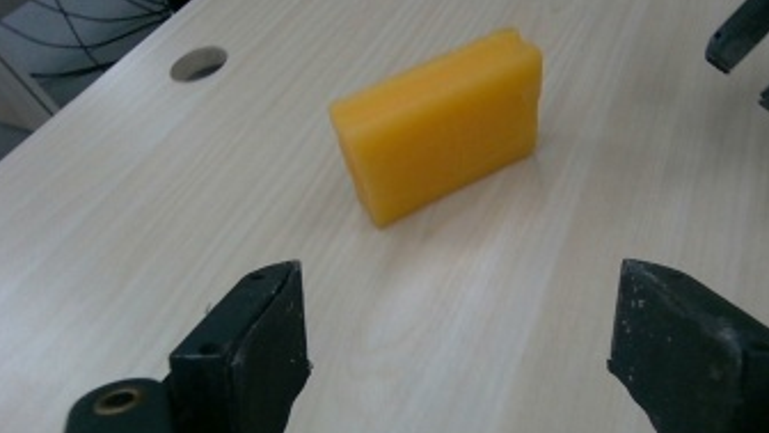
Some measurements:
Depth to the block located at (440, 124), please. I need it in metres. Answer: Looking through the camera, the block located at (440, 124) is about 0.244 m away.
